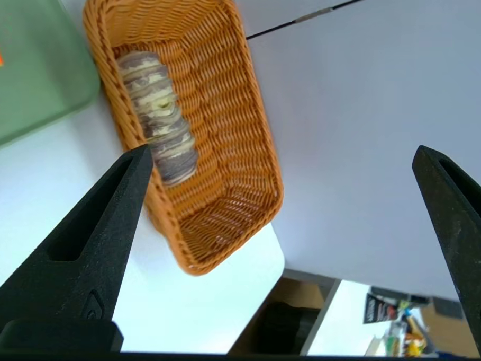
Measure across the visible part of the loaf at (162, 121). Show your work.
Real size ≈ 15.0 cm
Edges: (135, 51), (185, 180)
Apparent size = sqrt((185 - 135)^2 + (180 - 51)^2) = 138 px
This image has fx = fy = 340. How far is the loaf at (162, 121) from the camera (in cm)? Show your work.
Depth = focal length * real size / apparent size = 340 * 15.0 / 138 = 37.0 cm
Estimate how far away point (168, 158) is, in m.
0.383
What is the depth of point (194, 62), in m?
0.455
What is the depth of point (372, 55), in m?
0.352
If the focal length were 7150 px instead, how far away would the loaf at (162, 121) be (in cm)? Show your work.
Depth = focal length * real size / apparent size = 7150 * 15.0 / 138 = 777.2 cm
